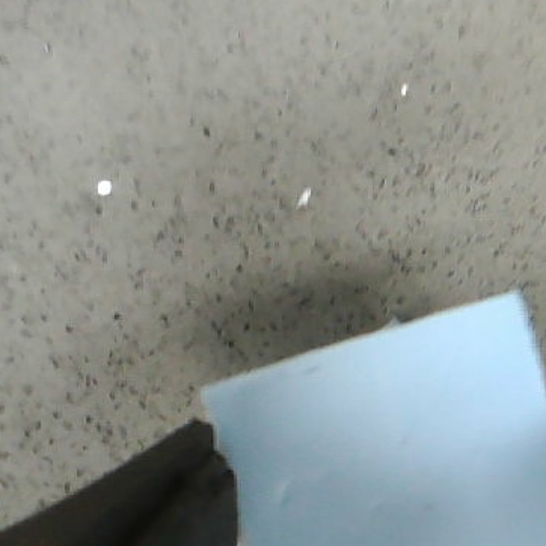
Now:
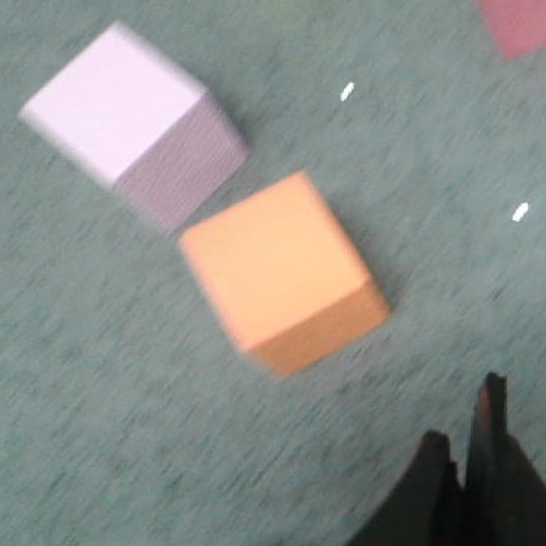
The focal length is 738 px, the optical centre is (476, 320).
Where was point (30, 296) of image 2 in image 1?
out of view
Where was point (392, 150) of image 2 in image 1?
out of view
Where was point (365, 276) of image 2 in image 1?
out of view
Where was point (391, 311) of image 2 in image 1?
out of view
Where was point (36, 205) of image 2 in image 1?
out of view
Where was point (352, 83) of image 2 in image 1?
out of view
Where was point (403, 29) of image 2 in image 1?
out of view
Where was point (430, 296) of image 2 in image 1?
out of view
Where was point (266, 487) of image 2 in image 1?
out of view
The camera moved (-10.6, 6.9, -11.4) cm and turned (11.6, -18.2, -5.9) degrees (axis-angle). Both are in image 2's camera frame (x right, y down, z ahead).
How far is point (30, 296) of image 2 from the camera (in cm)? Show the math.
Match in image 1: out of view, so can't triangulate
Depth ≈ 37.6 cm
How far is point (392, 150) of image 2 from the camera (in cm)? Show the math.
Match in image 1: out of view, so can't triangulate
Depth ≈ 39.2 cm
